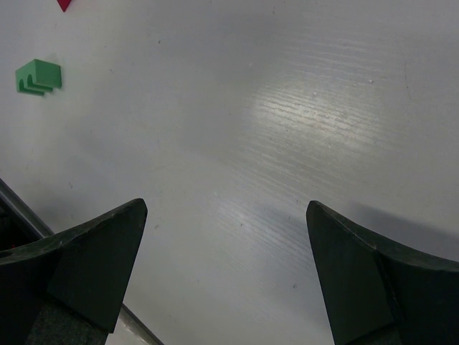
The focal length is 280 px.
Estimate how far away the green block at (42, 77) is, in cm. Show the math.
Physical span ~ 6.0 cm
Edges: (16, 77), (61, 77)
Span in the image = 61 - 16 = 45 px
Depth = focal length * physical span / span in the image = 280 * 6.0 / 45 = 37.3 cm
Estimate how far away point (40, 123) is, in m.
0.40
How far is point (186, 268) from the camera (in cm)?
26.0
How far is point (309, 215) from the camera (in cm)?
14.4
